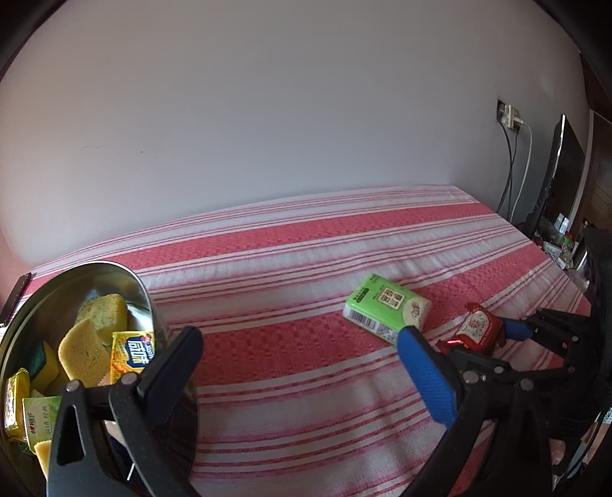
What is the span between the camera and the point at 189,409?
12.1 cm

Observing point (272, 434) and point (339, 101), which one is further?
point (339, 101)

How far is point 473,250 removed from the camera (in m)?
0.276

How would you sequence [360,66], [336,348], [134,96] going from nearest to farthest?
[336,348] → [134,96] → [360,66]

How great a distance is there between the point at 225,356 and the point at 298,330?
0.217ft

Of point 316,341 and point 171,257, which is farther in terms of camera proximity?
point 171,257

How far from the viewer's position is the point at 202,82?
251 mm

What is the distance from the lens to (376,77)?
12.01 inches

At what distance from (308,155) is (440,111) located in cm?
33.3

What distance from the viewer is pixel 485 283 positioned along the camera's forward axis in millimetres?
222

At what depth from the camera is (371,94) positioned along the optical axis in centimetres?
32.6

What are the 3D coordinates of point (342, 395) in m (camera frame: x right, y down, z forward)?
(0.031, 0.096, 0.146)

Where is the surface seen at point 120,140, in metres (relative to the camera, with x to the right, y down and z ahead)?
(-0.289, -0.196, 0.256)

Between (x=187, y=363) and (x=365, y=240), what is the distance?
260 mm

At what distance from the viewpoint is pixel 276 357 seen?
17.4cm

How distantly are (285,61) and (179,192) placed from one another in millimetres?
278

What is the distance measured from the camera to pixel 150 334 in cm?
15.6
